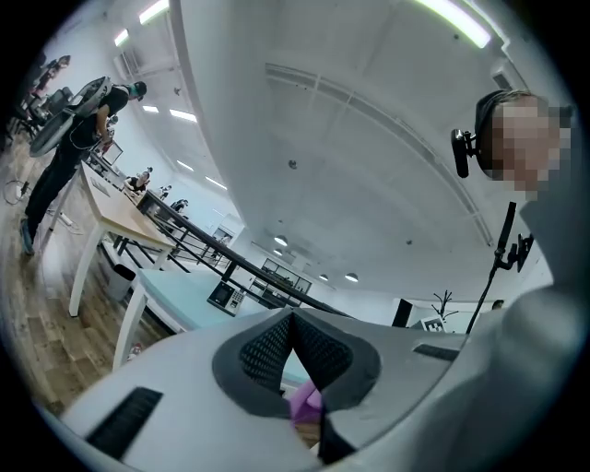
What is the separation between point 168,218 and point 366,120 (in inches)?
142.96

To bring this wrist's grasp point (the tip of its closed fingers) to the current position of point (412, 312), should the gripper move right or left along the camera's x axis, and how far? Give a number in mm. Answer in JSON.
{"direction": "right", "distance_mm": 4333}

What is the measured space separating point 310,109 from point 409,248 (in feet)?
11.68

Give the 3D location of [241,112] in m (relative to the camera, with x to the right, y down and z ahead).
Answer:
(-0.849, -1.977, 1.717)

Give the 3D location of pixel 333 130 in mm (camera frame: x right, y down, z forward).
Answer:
(632, -1761, 1949)

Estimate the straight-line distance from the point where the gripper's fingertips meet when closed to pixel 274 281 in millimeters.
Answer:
1219

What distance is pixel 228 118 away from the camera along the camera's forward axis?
5.323 feet

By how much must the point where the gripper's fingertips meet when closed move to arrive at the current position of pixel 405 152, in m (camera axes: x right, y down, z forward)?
(1.626, -1.301, 1.459)

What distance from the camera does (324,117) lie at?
6.023 feet

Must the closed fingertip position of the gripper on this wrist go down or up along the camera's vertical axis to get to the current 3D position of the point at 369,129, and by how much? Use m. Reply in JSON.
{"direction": "up", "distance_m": 1.638}

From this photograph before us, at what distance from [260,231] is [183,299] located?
20.362 ft

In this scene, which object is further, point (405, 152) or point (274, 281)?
point (405, 152)

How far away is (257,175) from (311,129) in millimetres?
1767

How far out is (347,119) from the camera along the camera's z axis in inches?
66.17

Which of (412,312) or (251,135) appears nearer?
(251,135)

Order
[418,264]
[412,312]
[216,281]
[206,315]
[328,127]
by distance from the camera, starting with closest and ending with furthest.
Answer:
[206,315] < [216,281] < [328,127] < [418,264] < [412,312]

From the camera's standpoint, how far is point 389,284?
13.577 feet

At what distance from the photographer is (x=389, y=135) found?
60.02 inches

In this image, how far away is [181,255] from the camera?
281.0 cm

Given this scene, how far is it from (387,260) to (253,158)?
4.32m

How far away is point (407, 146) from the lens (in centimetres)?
147.4

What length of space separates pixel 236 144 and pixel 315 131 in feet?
4.73

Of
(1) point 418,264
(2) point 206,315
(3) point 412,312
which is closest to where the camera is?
(2) point 206,315

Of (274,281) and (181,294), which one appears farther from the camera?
(274,281)

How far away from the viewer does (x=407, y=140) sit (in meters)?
1.40

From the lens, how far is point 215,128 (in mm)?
1593

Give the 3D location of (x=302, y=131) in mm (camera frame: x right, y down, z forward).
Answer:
(142, -1955, 2236)
